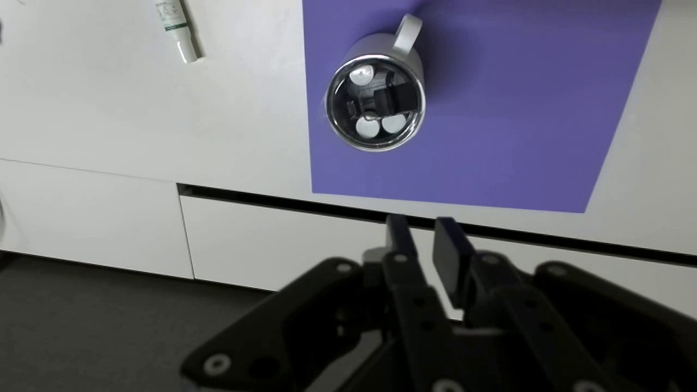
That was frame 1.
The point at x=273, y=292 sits 62.9 cm from the camera.
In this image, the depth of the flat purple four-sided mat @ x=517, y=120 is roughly 42.8 cm.
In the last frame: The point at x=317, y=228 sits 53.9 cm from the camera.
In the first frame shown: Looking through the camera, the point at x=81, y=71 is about 46.4 cm away.
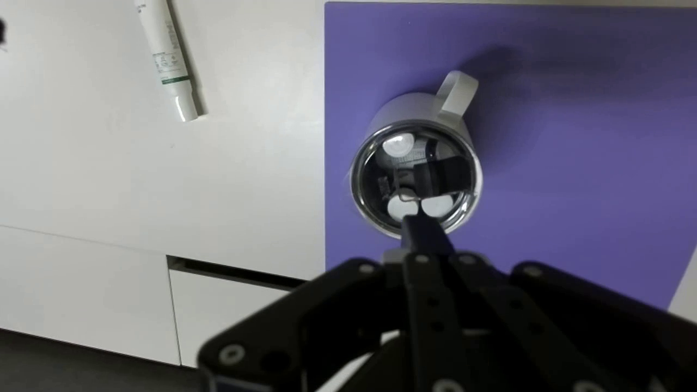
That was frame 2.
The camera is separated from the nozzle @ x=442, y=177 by 26.1 cm.
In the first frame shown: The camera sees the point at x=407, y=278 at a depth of 11.7 cm.
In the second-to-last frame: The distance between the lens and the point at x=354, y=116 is 35.2 cm.
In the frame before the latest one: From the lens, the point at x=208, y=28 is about 41.9 cm away.
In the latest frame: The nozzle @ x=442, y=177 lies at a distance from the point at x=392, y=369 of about 19.1 cm.
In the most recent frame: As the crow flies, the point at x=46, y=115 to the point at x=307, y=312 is 43.6 cm.
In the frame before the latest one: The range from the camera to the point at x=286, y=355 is 8.7 cm.
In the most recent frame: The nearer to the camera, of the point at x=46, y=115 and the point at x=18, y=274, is the point at x=46, y=115.
